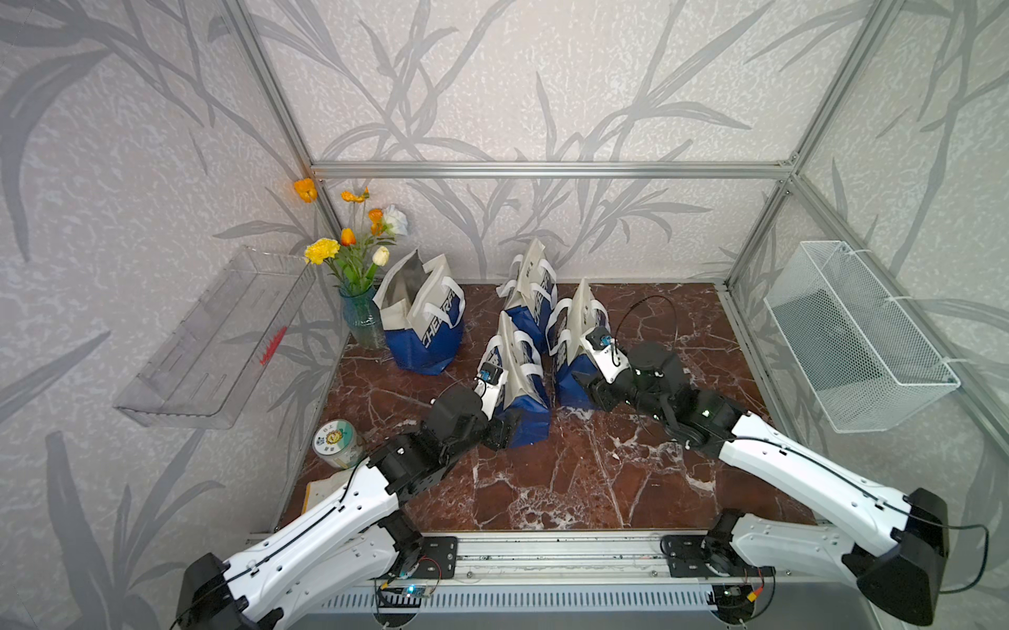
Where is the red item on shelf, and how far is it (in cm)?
(272, 347), 68.4 cm
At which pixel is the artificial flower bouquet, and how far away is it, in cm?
(353, 260), 93.2 cm
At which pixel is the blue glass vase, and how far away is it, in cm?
(362, 314), 98.9 cm
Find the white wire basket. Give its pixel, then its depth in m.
(881, 379), 0.609 m
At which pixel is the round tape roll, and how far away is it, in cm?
(337, 442), 81.5 cm
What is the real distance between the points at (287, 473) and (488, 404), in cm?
58.3
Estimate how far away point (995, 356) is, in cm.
57.2
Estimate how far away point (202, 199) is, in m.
0.675
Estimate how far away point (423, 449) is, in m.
0.566
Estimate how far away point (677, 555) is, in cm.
75.0
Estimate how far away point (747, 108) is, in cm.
87.7
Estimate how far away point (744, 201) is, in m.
1.057
